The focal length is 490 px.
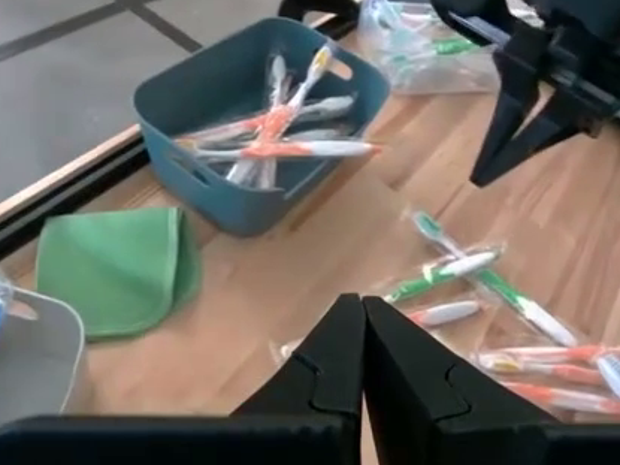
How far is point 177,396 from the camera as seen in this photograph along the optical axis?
32.0cm

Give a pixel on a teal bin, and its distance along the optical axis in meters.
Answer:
(253, 118), 0.432 meters

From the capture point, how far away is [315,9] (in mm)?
594

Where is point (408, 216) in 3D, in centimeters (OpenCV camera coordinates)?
(9.3, -1.5, 45.5)

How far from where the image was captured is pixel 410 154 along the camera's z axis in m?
0.51

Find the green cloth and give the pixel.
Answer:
[118,268]

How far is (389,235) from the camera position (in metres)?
0.44

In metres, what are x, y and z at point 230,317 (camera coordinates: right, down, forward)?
(-0.059, 0.064, 0.362)

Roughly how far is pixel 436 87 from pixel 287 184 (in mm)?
258

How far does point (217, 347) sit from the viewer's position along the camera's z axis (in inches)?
13.63

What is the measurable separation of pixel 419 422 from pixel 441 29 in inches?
23.24

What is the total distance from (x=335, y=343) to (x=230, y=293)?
30.3 cm

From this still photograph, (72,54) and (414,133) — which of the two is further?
(72,54)

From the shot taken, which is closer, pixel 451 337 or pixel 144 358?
pixel 144 358

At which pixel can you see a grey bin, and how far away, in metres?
(30,359), 0.298 metres

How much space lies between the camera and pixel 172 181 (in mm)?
396

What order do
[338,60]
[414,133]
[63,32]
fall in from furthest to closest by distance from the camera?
[63,32] → [414,133] → [338,60]

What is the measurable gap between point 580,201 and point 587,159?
0.08 meters

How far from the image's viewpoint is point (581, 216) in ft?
1.66

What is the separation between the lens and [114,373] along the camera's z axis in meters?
0.32
